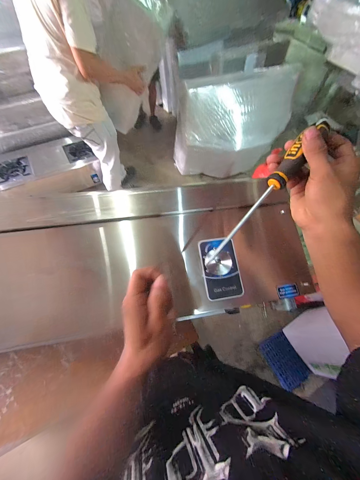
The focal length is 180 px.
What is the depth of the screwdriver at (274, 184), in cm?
25.7
